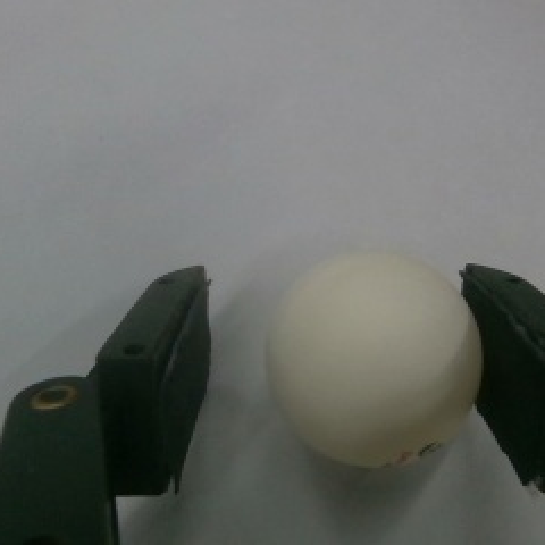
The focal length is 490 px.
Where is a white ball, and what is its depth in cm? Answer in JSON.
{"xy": [373, 355], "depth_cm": 6.8}
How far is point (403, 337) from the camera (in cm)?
6.9
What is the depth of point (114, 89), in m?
0.152
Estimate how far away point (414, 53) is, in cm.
17.7
